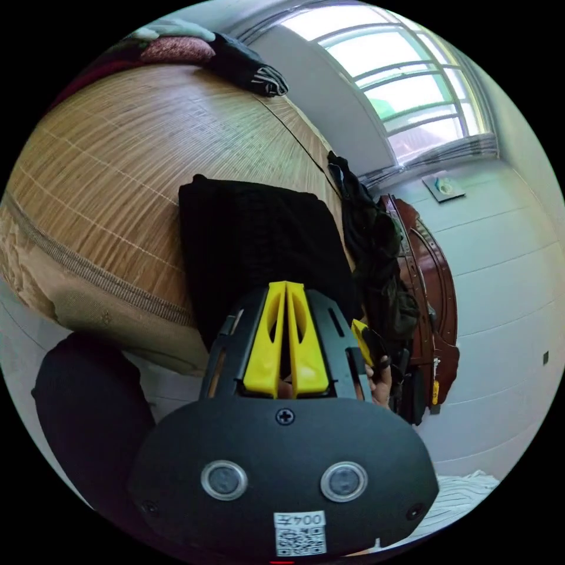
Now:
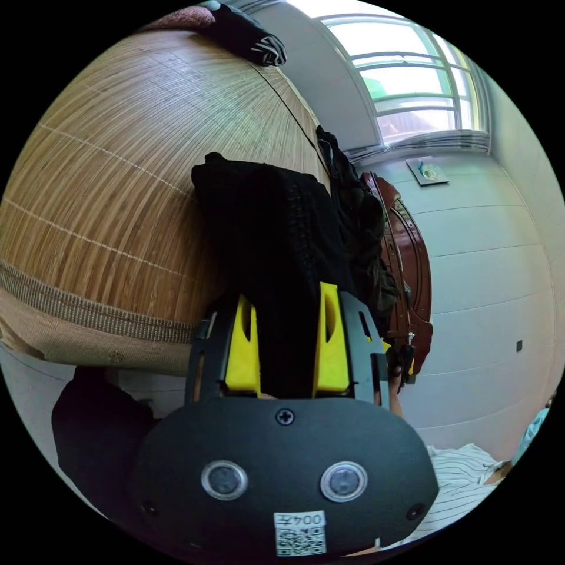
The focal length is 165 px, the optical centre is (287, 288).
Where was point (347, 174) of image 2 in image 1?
[358, 194]
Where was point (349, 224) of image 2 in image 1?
[362, 243]
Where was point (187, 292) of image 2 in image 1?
[167, 276]
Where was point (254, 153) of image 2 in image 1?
[249, 175]
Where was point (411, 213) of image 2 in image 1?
[432, 232]
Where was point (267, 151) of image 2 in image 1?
[264, 173]
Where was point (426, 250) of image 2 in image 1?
[450, 270]
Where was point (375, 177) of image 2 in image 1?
[393, 199]
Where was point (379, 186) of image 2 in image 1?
[398, 207]
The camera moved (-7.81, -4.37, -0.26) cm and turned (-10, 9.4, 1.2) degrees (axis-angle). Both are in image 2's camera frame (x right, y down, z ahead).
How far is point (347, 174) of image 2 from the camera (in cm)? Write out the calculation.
Match in image 1: (358, 194)
Lens distortion: too large to triangulate
Depth by eye ~ 83.5 cm
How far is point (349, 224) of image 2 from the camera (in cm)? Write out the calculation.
Match in image 1: (362, 243)
Lens distortion: too large to triangulate
Depth by eye ~ 83.6 cm
